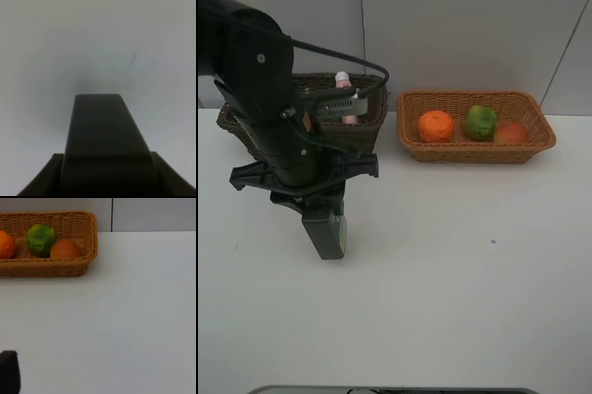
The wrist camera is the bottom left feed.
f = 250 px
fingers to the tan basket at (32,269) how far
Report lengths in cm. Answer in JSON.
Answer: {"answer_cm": 44.0}
